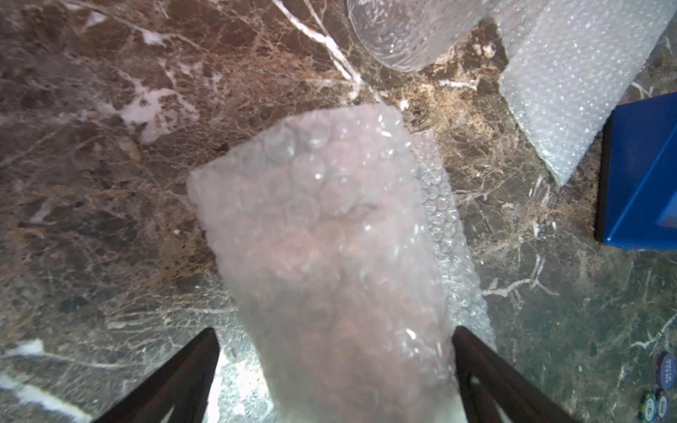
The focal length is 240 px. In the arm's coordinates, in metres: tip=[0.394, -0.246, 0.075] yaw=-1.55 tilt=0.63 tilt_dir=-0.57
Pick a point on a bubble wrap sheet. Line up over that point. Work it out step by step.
Bubble wrap sheet: at (581, 46)
Spot straight below the gripper: (297, 295)
Offset right in the image: about 0.286 m
Offset up in the image: about 0.207 m
Image right, in the arm's axes = (cos(yaw), sin(yaw)) = (cos(-1.55), sin(-1.55)) = (0.021, -1.000)
Image up, in the arm's axes = (-sin(yaw), cos(yaw)) = (1.000, 0.021)
Move = offset right * image right + offset up * image up = 0.286 * (0.021, -1.000) + 0.207 * (1.000, 0.021) = (0.213, -0.282) m
New position = tip + move = (0.394, -0.246) + (0.213, -0.282) = (0.607, -0.528) m
Length of the move = sqrt(0.213^2 + (-0.282)^2) = 0.353 m
Lined up before moving (within 0.02 m)? 0.353 >= 0.02, so no
